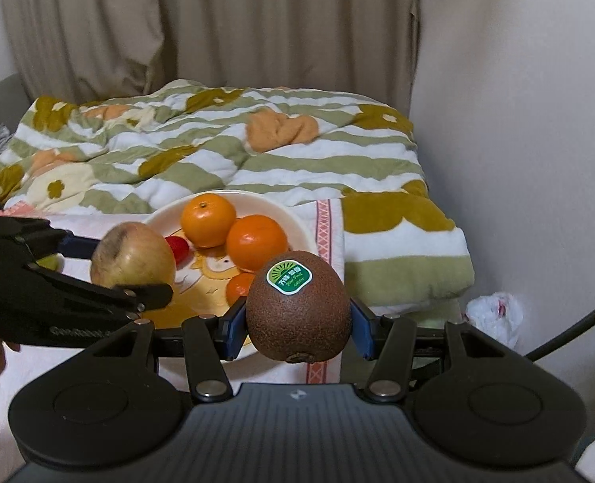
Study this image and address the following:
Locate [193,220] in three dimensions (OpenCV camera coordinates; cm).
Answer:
(-10.3, -2.0, 28.1)

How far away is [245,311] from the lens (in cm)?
12.6

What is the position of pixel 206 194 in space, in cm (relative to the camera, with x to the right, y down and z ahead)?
(-9.4, -4.8, 29.5)

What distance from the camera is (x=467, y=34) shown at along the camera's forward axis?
1.922 ft

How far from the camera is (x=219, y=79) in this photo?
49.27 inches

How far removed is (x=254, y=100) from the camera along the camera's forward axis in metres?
0.999

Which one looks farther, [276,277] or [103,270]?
[103,270]

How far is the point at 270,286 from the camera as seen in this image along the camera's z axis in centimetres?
12.2

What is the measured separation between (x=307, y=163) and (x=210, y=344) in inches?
28.16

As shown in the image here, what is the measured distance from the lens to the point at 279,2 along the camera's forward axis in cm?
94.0

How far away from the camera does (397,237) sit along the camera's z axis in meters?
0.443

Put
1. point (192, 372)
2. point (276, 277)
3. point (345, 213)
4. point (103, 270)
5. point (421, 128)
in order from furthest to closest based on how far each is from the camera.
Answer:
point (421, 128), point (345, 213), point (103, 270), point (276, 277), point (192, 372)

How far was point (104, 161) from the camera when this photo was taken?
2.474 ft

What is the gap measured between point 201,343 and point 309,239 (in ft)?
0.669

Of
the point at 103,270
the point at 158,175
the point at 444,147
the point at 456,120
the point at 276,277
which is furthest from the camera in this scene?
the point at 444,147

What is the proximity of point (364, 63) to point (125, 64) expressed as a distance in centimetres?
113.5

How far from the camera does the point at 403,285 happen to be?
42.7 cm

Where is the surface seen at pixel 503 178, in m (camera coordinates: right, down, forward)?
(0.484, -0.145, 0.564)

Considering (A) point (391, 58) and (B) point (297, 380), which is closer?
(B) point (297, 380)

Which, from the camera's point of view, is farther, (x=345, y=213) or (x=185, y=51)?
(x=185, y=51)

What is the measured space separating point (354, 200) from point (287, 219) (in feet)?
0.856

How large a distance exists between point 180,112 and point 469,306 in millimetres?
1131

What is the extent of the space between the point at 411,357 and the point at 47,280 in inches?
6.82
